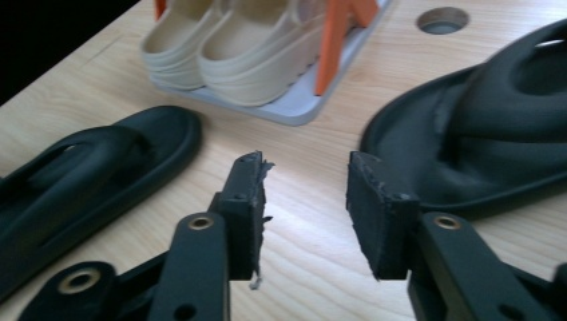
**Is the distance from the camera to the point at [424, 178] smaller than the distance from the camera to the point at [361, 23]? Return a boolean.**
True

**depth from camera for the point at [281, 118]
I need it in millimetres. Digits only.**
267

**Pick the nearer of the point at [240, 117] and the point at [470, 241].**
point at [470, 241]

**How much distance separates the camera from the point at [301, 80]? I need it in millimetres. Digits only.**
285

